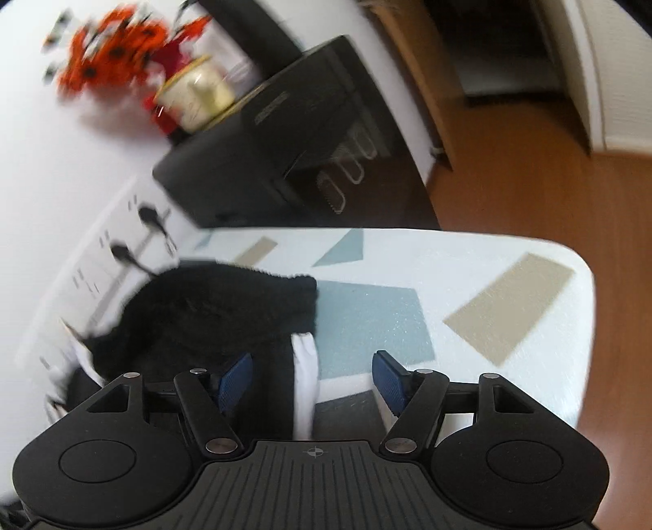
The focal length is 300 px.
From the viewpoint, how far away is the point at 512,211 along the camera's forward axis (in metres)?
0.918

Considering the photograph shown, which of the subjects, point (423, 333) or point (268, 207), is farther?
point (268, 207)

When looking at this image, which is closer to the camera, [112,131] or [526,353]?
[526,353]

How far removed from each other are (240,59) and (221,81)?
0.112 metres

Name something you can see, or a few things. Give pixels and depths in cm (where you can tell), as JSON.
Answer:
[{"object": "white strip", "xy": [306, 379], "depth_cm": 18.0}, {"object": "table", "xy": [509, 294], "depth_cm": 15.2}, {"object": "black cabinet", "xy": [294, 155], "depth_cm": 33.6}, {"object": "black clothing", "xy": [212, 314]}]

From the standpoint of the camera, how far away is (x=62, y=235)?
0.376m

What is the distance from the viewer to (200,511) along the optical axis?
37 millimetres

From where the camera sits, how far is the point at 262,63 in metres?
0.363

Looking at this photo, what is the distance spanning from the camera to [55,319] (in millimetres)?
375

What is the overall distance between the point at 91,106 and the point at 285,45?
358 millimetres

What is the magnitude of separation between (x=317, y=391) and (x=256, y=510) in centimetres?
14.4

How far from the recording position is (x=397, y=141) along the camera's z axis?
0.523 meters

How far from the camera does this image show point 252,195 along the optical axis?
0.377 metres

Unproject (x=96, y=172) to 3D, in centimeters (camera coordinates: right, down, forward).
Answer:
(-37.9, -18.9, 40.3)

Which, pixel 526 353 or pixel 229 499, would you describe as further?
pixel 526 353

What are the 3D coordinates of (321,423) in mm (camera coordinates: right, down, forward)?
(4, 83, 163)

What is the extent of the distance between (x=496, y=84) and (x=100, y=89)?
204.9 centimetres

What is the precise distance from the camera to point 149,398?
0.256 ft
